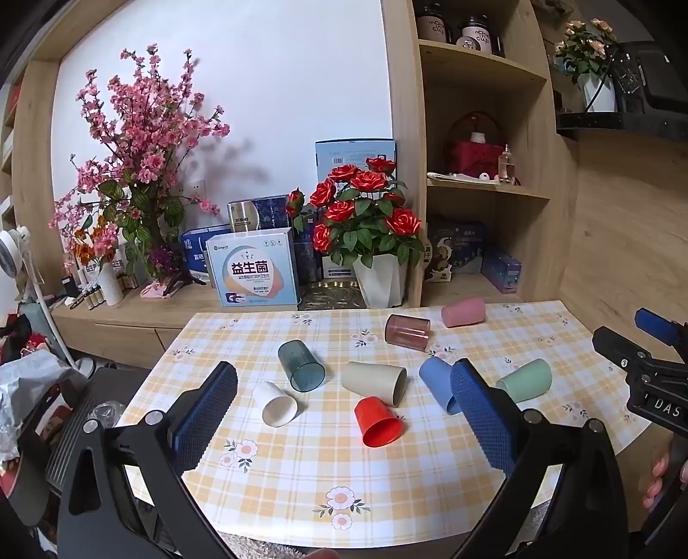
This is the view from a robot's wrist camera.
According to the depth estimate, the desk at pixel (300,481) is 30.4 cm from the camera.
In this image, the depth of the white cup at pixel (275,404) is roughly 39.1 cm.
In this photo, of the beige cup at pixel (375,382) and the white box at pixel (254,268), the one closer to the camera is the beige cup.
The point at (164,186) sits 79.8 cm from the camera.
